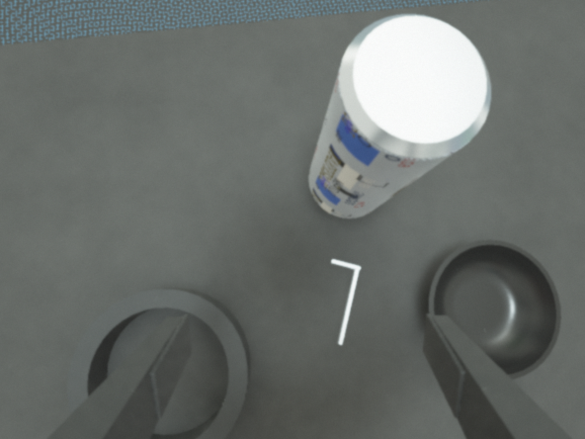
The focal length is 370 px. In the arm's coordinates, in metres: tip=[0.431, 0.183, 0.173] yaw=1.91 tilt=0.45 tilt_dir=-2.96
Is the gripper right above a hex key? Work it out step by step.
Hex key: pixel (350, 296)
Where the gripper would land: (294, 309)
Error right in the image ≈ 0.036 m
Error up in the image ≈ 0.009 m
Image right, in the arm's axes = (cos(yaw), sin(yaw)) = (cos(1.91), sin(1.91)) = (-0.333, 0.943)
Image up, in the arm's axes = (-sin(yaw), cos(yaw)) = (-0.943, -0.333)
Move = error right × image right + error up × image up = 0.036 × (-0.333, 0.943) + 0.009 × (-0.943, -0.333) = (-0.020, 0.031) m
Goal = tip + move = (0.431, 0.183) + (-0.020, 0.031) = (0.411, 0.214) m
Length of the move = √((-0.020)² + 0.031²) = 0.037 m
Lined up (within 0.02 m)? 0.037 ≥ 0.02, so no
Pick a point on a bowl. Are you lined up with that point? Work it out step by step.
Bowl: pixel (500, 303)
Where the gripper would land: (294, 309)
Error right in the image ≈ 0.136 m
Error up in the image ≈ 0.003 m
Image right, in the arm's axes = (cos(yaw), sin(yaw)) = (cos(1.91), sin(1.91)) = (-0.333, 0.943)
Image up, in the arm's axes = (-sin(yaw), cos(yaw)) = (-0.943, -0.333)
Move = error right × image right + error up × image up = 0.136 × (-0.333, 0.943) + 0.003 × (-0.943, -0.333) = (-0.048, 0.127) m
Goal = tip + move = (0.431, 0.183) + (-0.048, 0.127) = (0.383, 0.310) m
Length of the move = √((-0.048)² + 0.127²) = 0.136 m
Lined up (within 0.02 m)? 0.136 ≥ 0.02, so no
